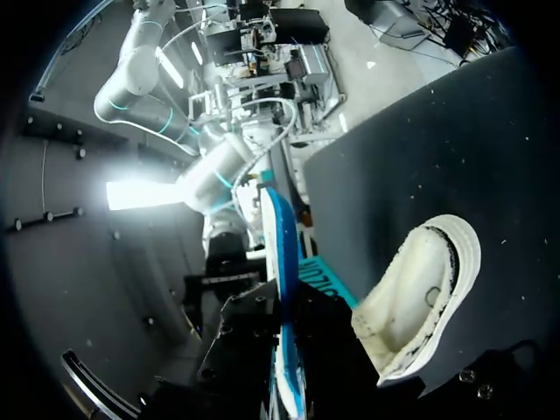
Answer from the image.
camera to pixel x=269, y=122 distance pls
(Unit: inches) Roughly is fine. Don't use digits.
Answer: one hundred fifty-one inches
Estimate the depth separation of pixel x=175, y=301 relative to pixel x=349, y=175. (Unit: inches) Roughly is fine. Don't use digits.
Answer: one hundred six inches
how far apart pixel x=349, y=175 and pixel x=175, y=301
(Unit: inches) Roughly is fine. Don't use digits.
Answer: one hundred fifty-nine inches
What distance is pixel x=215, y=163 from the camera at, in inches? Roughly is fine. Don't use digits.
Answer: thirteen inches
